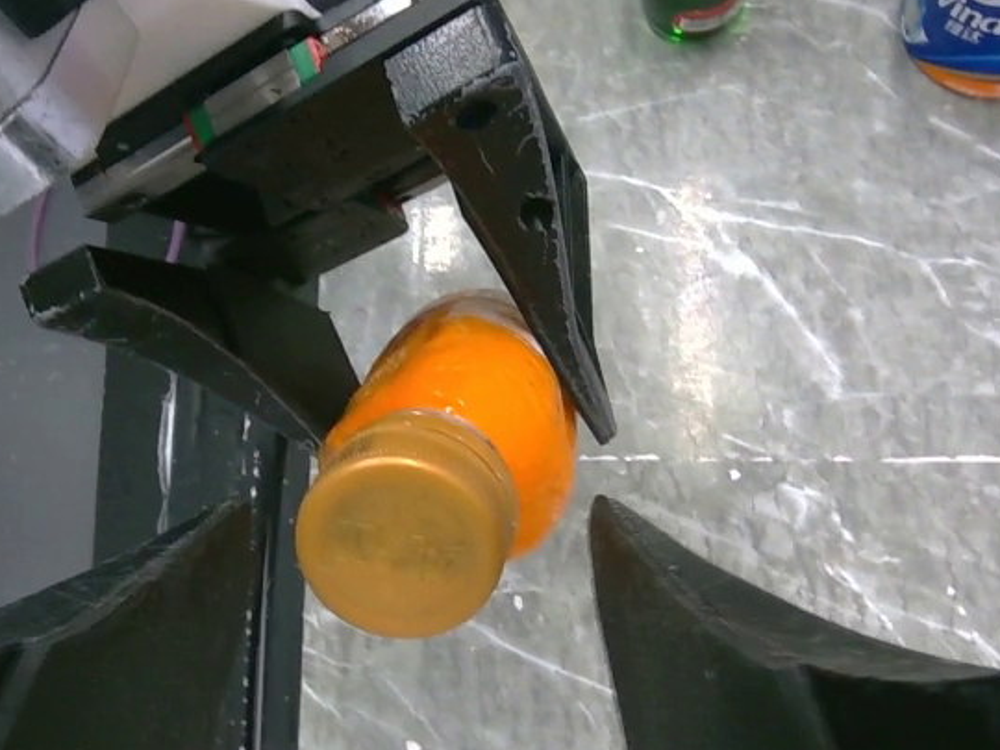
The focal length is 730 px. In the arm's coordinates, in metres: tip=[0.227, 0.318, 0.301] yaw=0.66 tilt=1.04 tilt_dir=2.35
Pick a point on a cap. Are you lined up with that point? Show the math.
Cap: pixel (408, 513)
Where the gripper would land if lowered straight down: (419, 515)
Error right in the image ≈ 0.002 m
Error up in the image ≈ 0.000 m
Image right, in the arm's axes = (cos(yaw), sin(yaw)) = (cos(0.66), sin(0.66)) = (0.790, 0.613)
Image up, in the arm's axes = (-sin(yaw), cos(yaw)) = (-0.613, 0.790)
Move = error right × image right + error up × image up = 0.002 × (0.790, 0.613) + 0.000 × (-0.613, 0.790) = (0.002, 0.001) m
Goal = tip + move = (0.227, 0.318) + (0.002, 0.001) = (0.229, 0.319) m
Length of the move = √(0.002² + 0.001²) = 0.002 m
Lined up (within 0.02 m)? 0.002 < 0.02, so yes
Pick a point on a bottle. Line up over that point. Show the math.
Bottle: pixel (445, 476)
Where the gripper would land if lowered straight down: (419, 515)
Error right in the image ≈ 0.010 m
Error up in the image ≈ 0.006 m
Image right, in the arm's axes = (cos(yaw), sin(yaw)) = (cos(0.66), sin(0.66)) = (0.790, 0.613)
Image up, in the arm's axes = (-sin(yaw), cos(yaw)) = (-0.613, 0.790)
Move = error right × image right + error up × image up = 0.010 × (0.790, 0.613) + 0.006 × (-0.613, 0.790) = (0.004, 0.011) m
Goal = tip + move = (0.227, 0.318) + (0.004, 0.011) = (0.231, 0.329) m
Length of the move = √(0.004² + 0.011²) = 0.012 m
Already lined up (within 0.02 m)? 0.012 < 0.02, so yes
